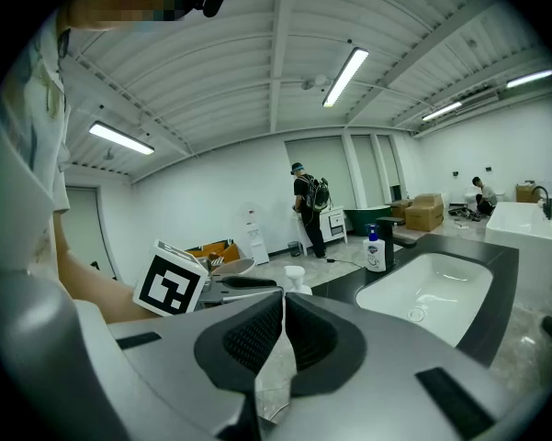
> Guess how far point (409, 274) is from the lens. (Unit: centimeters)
Close to 37.5 centimeters.
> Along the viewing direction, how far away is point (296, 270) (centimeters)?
I'd say 26.4 centimeters.
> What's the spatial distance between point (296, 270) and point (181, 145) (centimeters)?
Roughly 351.3 centimeters in a straight line.
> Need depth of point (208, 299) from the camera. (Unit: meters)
0.142 meters or so.
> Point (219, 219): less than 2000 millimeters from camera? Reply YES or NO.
NO
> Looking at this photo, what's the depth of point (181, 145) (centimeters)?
Looks like 249.5 centimeters.
